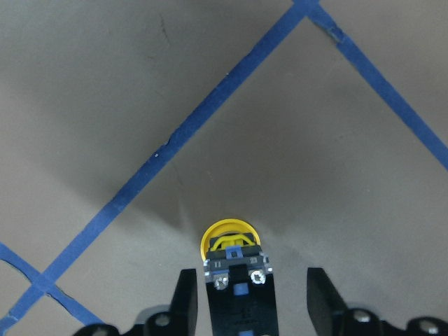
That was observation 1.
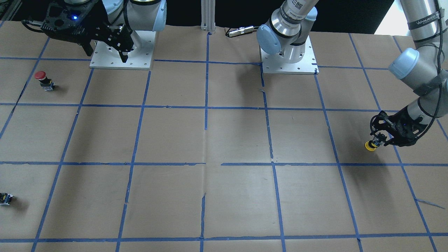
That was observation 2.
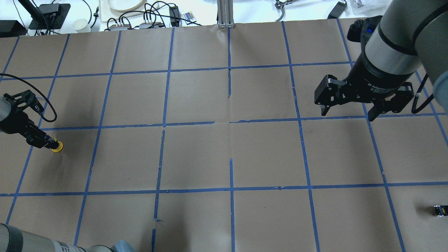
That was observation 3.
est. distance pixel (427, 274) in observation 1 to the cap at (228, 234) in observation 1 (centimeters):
14.9
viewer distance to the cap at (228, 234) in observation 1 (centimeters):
19.0
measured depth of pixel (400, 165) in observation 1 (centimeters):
21.4
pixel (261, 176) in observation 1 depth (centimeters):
20.8
